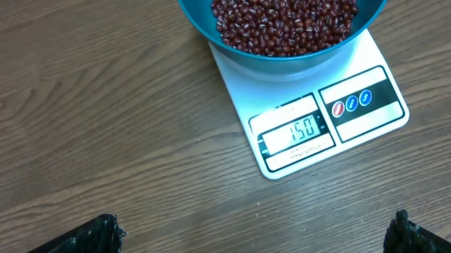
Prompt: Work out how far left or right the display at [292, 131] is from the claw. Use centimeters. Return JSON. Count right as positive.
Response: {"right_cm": 3.4}

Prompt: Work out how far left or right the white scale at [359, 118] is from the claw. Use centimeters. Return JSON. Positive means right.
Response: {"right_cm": 9.8}

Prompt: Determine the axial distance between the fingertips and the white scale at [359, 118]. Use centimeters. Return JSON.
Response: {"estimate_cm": 17.4}

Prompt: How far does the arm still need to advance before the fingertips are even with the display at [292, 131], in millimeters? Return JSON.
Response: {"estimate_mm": 169}

